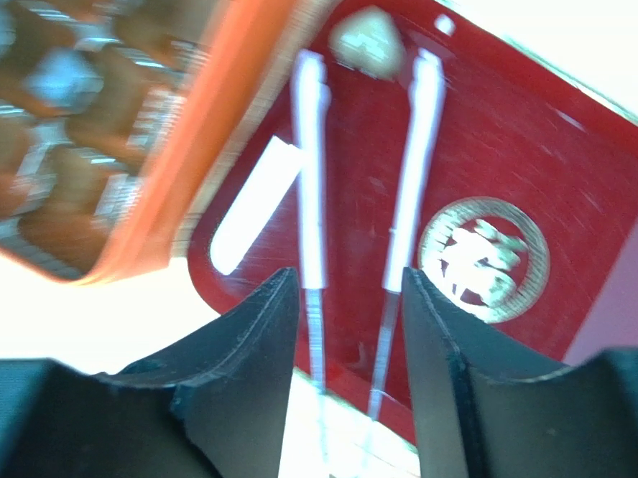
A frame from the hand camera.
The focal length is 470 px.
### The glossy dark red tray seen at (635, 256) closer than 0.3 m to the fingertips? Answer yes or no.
Yes.

